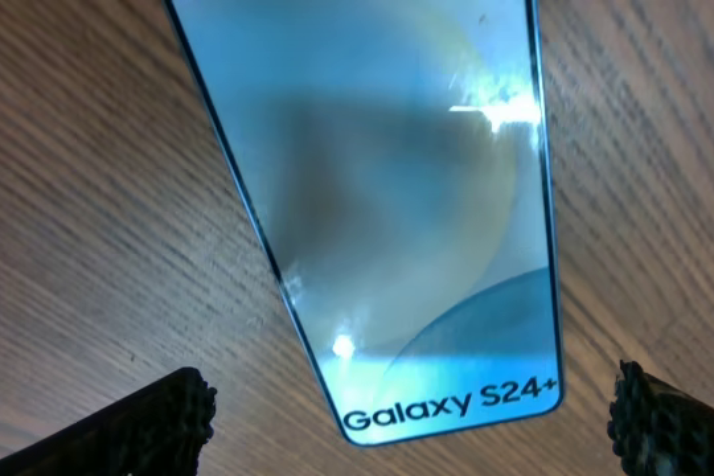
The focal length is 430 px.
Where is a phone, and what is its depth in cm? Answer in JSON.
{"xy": [372, 94], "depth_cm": 10.3}
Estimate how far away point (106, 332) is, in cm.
13.0
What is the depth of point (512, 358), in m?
0.134
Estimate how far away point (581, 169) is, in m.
0.116
